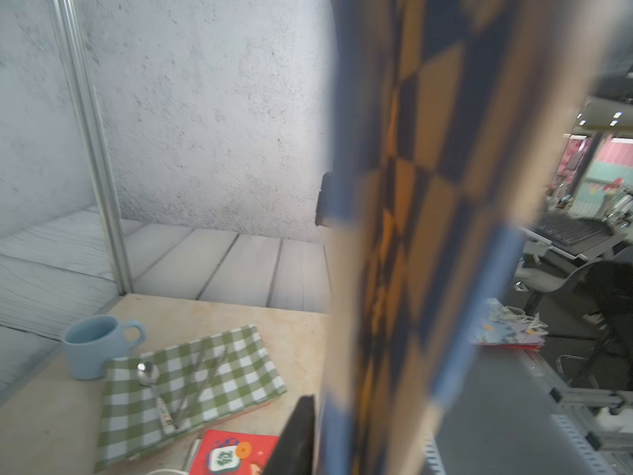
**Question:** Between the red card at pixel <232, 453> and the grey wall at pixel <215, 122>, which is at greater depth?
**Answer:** grey wall

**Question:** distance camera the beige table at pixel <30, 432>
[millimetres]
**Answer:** 463

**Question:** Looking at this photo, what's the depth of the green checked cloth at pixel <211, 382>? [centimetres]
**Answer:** 56.7

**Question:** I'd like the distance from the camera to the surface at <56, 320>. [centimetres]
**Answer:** 63.7

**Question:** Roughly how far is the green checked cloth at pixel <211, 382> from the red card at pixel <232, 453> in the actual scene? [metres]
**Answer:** 0.158

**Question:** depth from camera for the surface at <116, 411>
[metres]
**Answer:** 0.491

